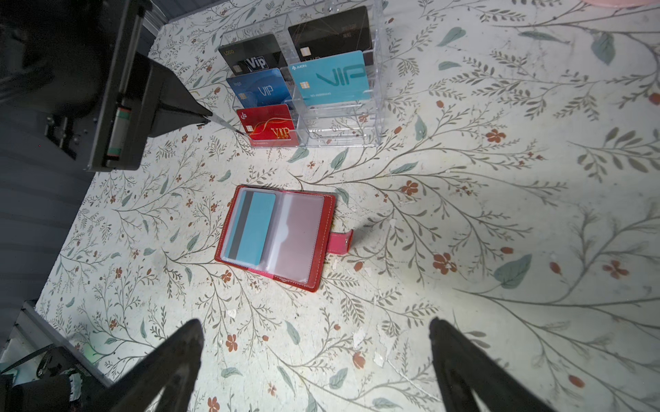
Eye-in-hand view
Query: Which is nearer to bumping into the bottom border of the picture: the teal credit card at pixel (244, 251) or the black card at pixel (338, 33)?
Result: the teal credit card
Query: If the image were displayed upside down on a monitor, which of the teal credit card at pixel (244, 251) or the black card at pixel (338, 33) would a viewer see further up the screen?
Result: the teal credit card
Query: Judging by the camera image, is 'the gripper is not to the left of the teal credit card at pixel (244, 251)' false or true?
Result: true
